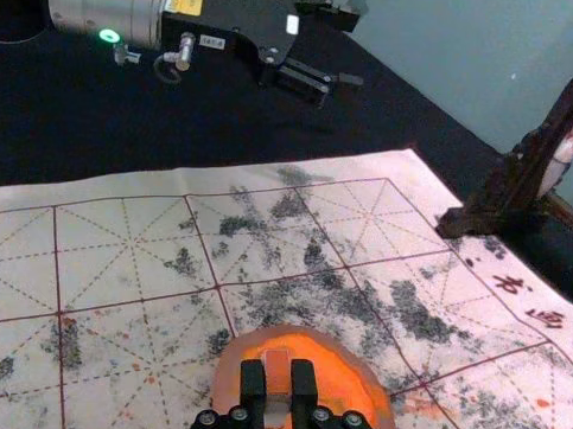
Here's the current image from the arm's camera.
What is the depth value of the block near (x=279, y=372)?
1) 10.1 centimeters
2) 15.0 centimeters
2
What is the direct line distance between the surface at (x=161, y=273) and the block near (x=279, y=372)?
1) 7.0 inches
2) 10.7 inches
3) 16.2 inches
1
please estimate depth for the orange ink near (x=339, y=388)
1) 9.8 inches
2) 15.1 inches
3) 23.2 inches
1
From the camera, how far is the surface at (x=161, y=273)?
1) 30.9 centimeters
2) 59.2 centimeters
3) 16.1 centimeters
1
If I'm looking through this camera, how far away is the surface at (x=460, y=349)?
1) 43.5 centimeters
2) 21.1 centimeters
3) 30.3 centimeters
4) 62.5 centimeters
3
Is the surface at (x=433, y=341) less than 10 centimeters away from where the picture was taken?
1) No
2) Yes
1
